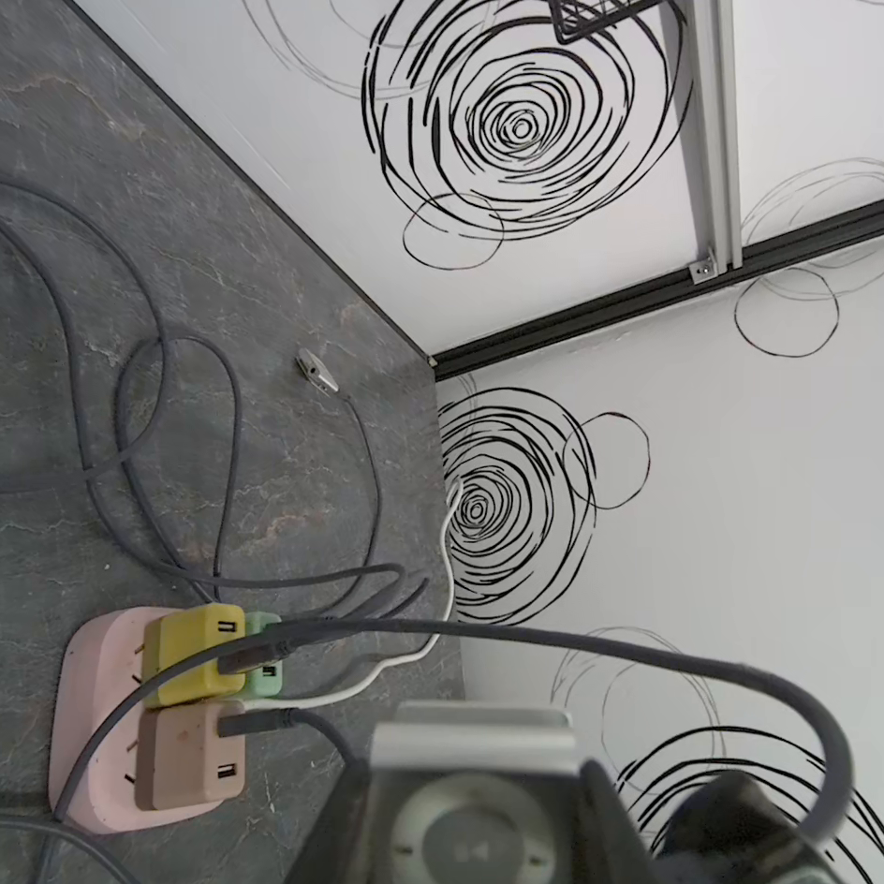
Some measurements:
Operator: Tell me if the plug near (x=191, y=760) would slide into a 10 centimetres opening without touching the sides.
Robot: yes
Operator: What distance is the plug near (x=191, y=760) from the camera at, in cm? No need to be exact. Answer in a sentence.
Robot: It's roughly 29 centimetres from the lens.
